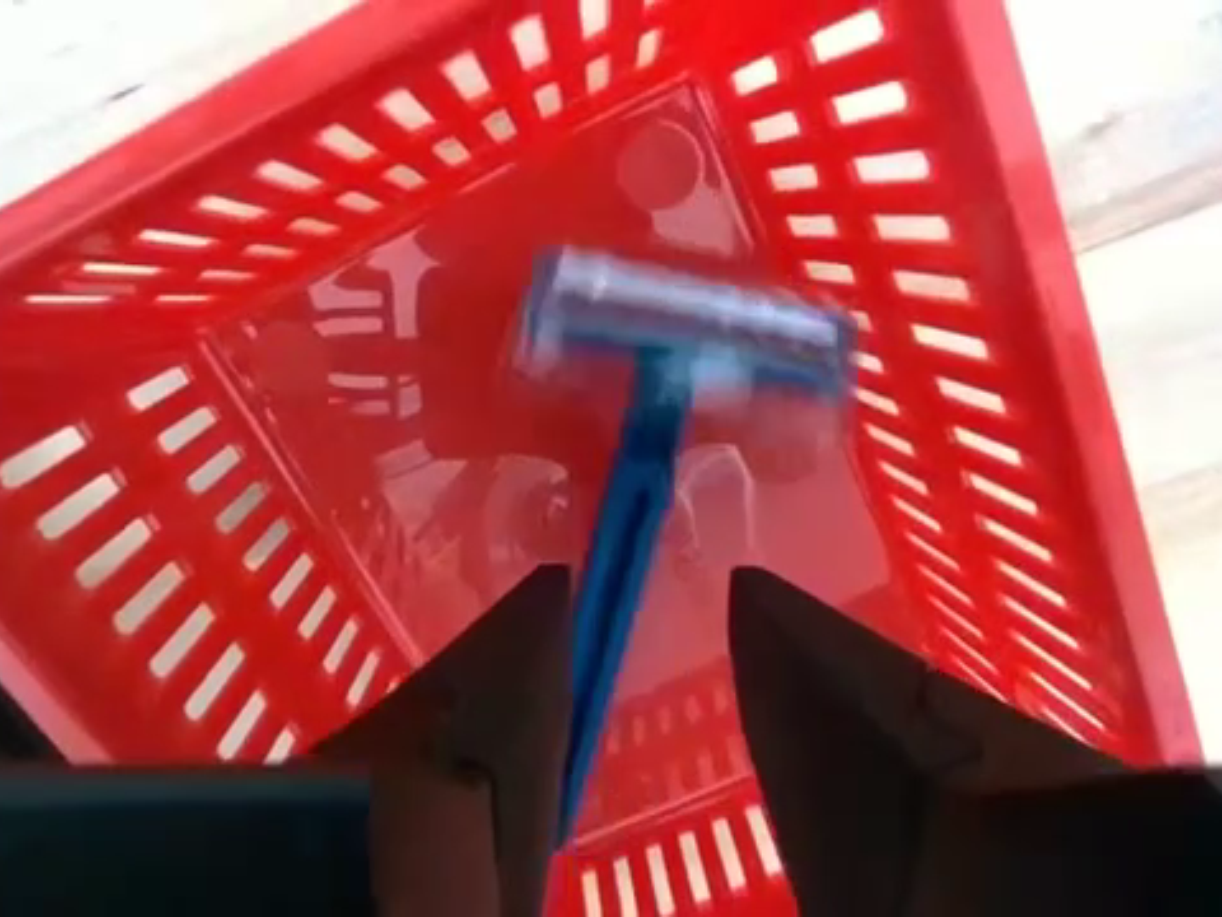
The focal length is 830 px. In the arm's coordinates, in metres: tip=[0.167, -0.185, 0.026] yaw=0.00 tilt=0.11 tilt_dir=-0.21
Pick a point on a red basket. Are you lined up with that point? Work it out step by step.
Red basket: pixel (67, 459)
Where the gripper would land: (617, 506)
Gap right in the picture ≈ -0.076 m
Gap up in the picture ≈ 0.020 m
Picture right, in the arm's axes = (cos(yaw), sin(yaw)) = (cos(0.00), sin(0.00)) = (1.000, 0.000)
Picture up, in the arm's axes = (-sin(yaw), cos(yaw)) = (0.000, 1.000)
Move = gap right · picture right + gap up · picture up = -0.076 · (1.000, 0.000) + 0.020 · (0.000, 1.000) = (-0.076, 0.020) m
New position = tip + move = (0.167, -0.185) + (-0.076, 0.020) = (0.091, -0.165) m
Distance to move = √((-0.076)² + 0.020²) = 0.079 m
Lined up (within 0.02 m)? 0.079 ≥ 0.02, so no
